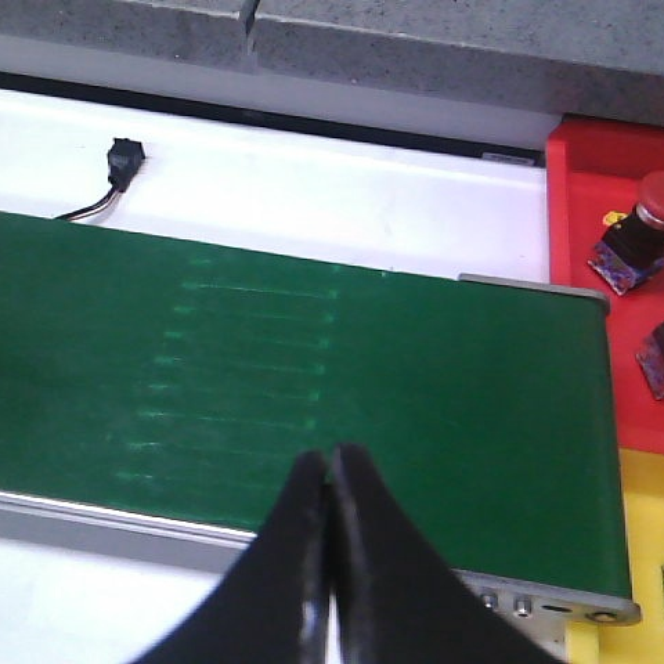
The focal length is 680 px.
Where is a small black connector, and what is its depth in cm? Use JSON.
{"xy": [127, 152], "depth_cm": 48.4}
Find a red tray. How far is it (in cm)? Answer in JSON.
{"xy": [598, 158], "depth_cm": 49.1}
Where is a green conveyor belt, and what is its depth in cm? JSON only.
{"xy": [145, 374], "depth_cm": 31.9}
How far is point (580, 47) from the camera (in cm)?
43.7
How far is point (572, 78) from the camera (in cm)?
43.8
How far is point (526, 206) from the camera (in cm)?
48.8
